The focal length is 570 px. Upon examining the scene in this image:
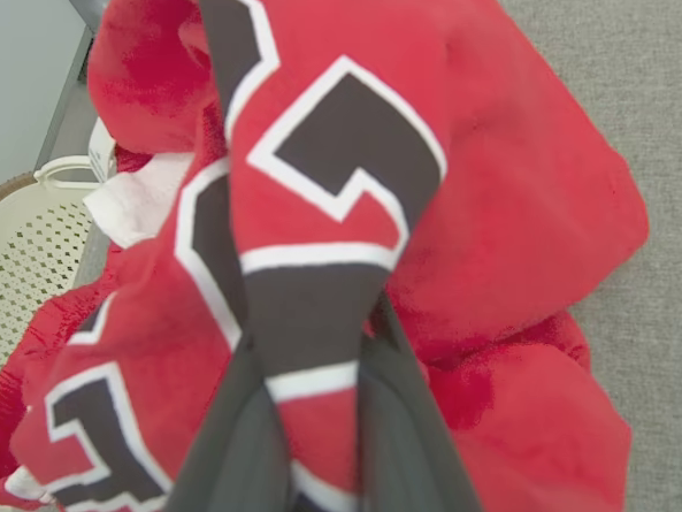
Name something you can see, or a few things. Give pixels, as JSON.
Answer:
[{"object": "garment", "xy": [512, 208]}]

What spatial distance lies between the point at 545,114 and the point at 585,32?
0.114 m

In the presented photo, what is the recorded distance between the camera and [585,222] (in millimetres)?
159

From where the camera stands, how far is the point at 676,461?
175mm

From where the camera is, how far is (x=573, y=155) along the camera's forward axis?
0.536 feet

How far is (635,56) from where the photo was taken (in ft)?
0.758

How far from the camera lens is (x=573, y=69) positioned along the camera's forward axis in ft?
0.764

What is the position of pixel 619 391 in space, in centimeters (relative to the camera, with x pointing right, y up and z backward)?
(8.7, -4.3, -18.4)

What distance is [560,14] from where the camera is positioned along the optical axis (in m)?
0.246

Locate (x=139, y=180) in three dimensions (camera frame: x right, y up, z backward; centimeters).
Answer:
(-6.9, 2.6, -18.8)

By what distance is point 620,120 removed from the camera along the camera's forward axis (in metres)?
0.220

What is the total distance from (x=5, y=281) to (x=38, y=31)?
0.288 meters

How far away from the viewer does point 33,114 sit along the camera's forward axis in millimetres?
605
